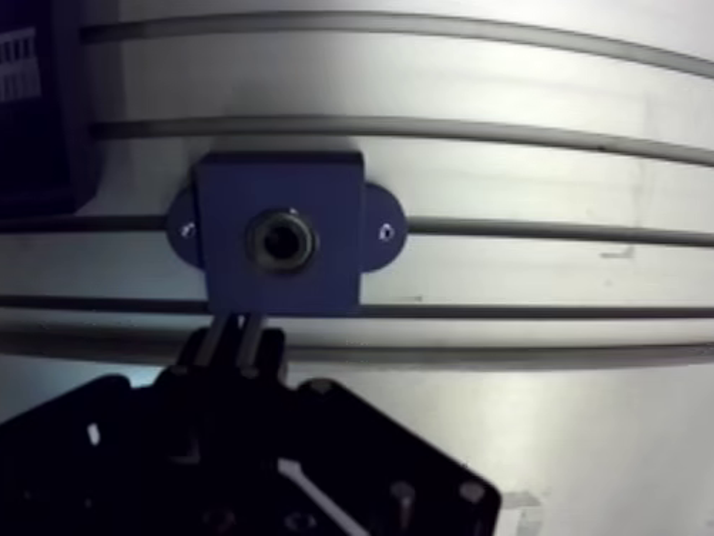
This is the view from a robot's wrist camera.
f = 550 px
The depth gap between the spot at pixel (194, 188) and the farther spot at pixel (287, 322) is 45 millimeters.
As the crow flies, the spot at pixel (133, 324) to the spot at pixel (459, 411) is 198 millimeters.
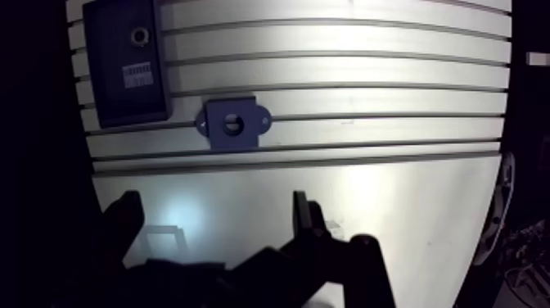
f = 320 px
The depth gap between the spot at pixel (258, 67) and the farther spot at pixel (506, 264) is 1240 millimeters.
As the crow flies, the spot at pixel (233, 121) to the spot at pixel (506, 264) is 2265 millimeters.
